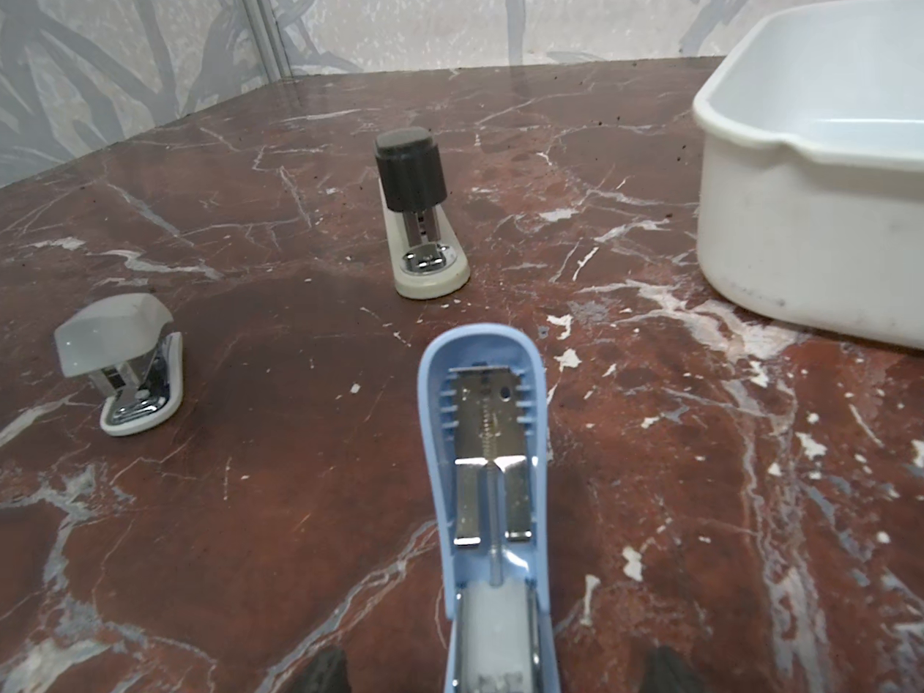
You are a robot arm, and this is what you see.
**Swiping on a touchscreen showing this image from the blue stapler at x=487, y=477 straight over to the small translucent stapler at x=121, y=371, would the swipe go left or right?**
left

**Compared with the small translucent stapler at x=121, y=371, does the blue stapler at x=487, y=477 have more room between it and the photo's bottom edge?**
no

**Would it be correct to say the blue stapler at x=487, y=477 sits farther from the lens than the small translucent stapler at x=121, y=371?**
no

**If the camera photo were rotated 180 degrees, which side of the blue stapler at x=487, y=477 would the small translucent stapler at x=121, y=371 appear on: right or left?**
right

**Would the lens need a shorter focus distance for the small translucent stapler at x=121, y=371 than for the blue stapler at x=487, y=477?**
no

